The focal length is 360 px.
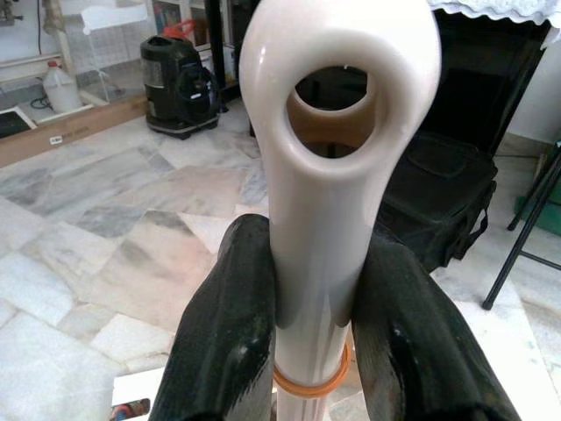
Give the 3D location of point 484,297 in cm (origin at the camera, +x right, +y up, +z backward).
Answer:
(59.0, -25.8, -104.2)

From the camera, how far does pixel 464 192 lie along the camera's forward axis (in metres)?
1.02

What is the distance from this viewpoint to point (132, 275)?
1040 millimetres

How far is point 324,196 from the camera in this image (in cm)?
6.2

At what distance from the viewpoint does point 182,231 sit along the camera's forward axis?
119.5 centimetres

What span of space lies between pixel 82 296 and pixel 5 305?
7.71 inches

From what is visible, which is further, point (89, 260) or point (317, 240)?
point (89, 260)

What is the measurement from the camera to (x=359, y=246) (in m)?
0.07

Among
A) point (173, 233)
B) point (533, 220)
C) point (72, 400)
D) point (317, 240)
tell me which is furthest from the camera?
point (173, 233)

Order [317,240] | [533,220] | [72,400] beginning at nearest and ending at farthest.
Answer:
[317,240] < [72,400] < [533,220]

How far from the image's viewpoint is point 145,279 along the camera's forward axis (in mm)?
1033

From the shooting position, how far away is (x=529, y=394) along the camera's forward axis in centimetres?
83.9

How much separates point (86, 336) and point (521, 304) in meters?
1.20

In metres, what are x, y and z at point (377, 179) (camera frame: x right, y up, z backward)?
(0.017, 0.006, -0.064)

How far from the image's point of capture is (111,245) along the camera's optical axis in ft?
3.72

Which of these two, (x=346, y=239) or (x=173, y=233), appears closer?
(x=346, y=239)

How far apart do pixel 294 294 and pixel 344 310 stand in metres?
0.01

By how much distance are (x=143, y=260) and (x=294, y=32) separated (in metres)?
1.11

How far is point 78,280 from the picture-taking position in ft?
3.36

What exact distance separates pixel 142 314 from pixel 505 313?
1007mm

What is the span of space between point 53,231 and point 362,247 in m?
1.35

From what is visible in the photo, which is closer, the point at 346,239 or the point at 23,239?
the point at 346,239

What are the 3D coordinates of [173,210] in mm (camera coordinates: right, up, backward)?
(-397, -3, -1274)
